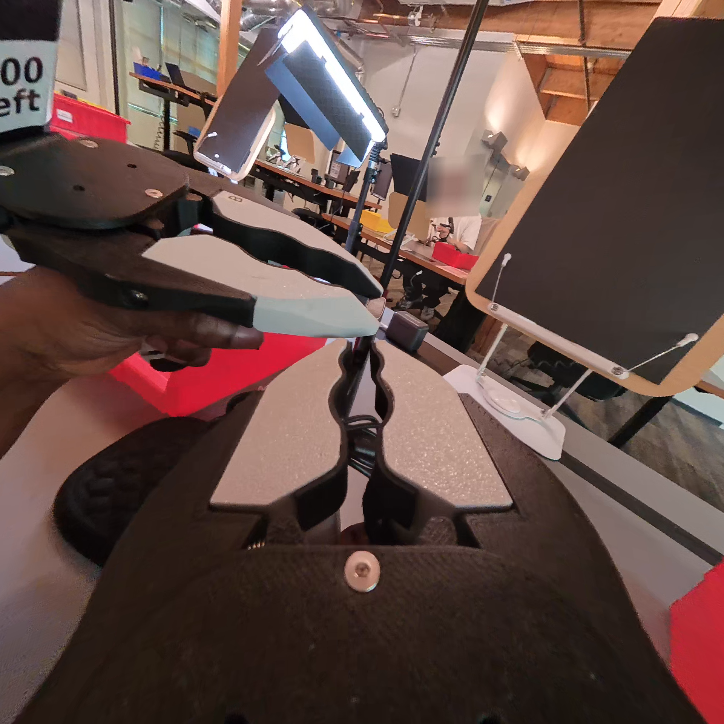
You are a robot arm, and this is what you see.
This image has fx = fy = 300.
the depth at the white stand at (513,411)? A rough figure will do. Answer: 55 cm
Would the surface at (369,572) be farther from the viewpoint than the black board at (626,196)? Answer: No
In this photo, does the surface at (375,246) lie less than 600 cm from the point the shot was taken from? Answer: Yes
If I'm looking through this camera, how far away is the surface at (283,101)? A rough figure will do. Answer: 237 cm
Find the distance between the surface at (185,22) and the camera. A rough figure will do. Answer: 469 cm
